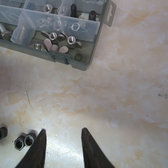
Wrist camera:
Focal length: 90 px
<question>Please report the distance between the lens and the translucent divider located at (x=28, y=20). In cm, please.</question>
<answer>Around 17.2 centimeters.</answer>
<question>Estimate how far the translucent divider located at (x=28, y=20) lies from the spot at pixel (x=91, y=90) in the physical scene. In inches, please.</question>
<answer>Around 7.4 inches.</answer>
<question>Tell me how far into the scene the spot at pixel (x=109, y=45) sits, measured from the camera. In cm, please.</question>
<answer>Around 21.0 centimeters.</answer>
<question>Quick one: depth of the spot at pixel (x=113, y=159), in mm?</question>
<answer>Around 183 millimeters.</answer>
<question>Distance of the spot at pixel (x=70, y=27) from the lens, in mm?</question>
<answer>Around 174 millimeters.</answer>
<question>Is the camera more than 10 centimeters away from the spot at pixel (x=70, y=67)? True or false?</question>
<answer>True.</answer>
